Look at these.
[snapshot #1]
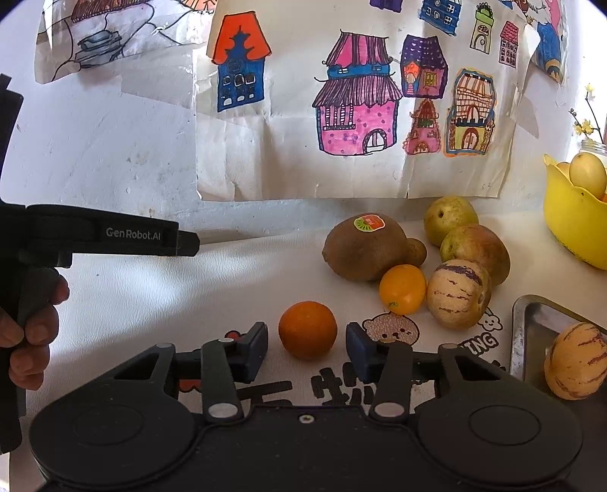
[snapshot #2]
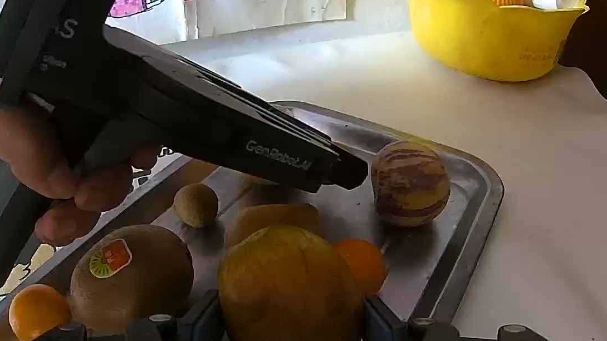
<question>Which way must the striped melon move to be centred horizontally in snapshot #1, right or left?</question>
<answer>left</answer>
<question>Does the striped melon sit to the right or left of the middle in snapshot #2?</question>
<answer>right</answer>
